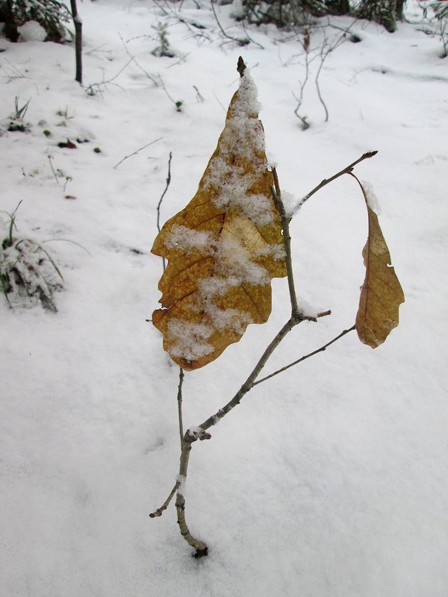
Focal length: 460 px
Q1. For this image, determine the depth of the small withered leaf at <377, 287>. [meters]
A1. It's roughly 0.20 meters from the lens.

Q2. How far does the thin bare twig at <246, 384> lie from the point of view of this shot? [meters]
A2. The depth is 0.23 meters.

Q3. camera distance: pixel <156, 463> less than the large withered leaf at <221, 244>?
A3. No

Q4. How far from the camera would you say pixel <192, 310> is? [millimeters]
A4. Pixel <192, 310> sits about 198 millimeters away.

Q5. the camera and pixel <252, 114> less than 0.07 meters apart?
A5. No

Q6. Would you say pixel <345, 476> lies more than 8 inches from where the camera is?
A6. Yes

